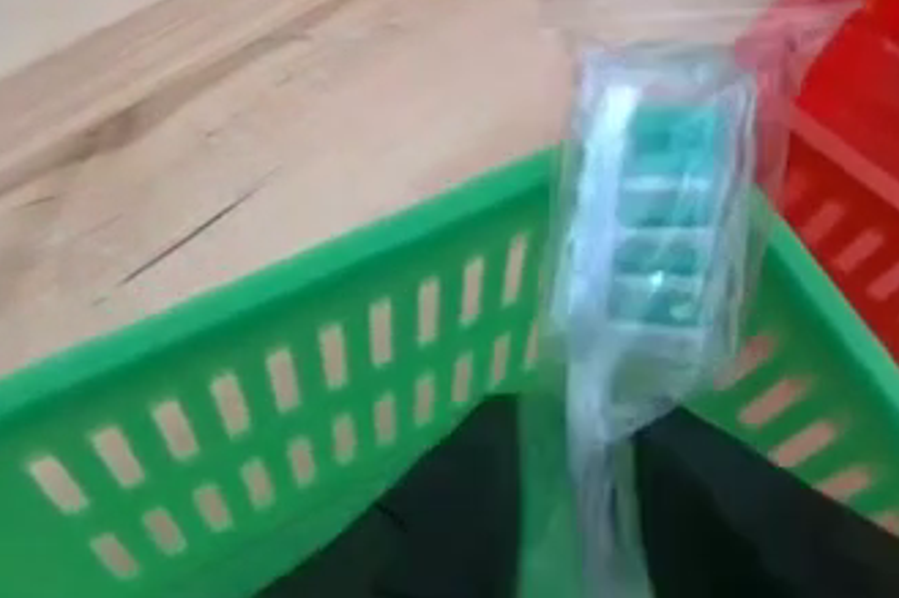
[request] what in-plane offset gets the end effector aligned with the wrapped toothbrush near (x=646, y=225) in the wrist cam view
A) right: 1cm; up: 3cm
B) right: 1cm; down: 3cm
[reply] A)
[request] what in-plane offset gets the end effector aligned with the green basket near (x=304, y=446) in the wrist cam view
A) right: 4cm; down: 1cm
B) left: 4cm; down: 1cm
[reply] B)
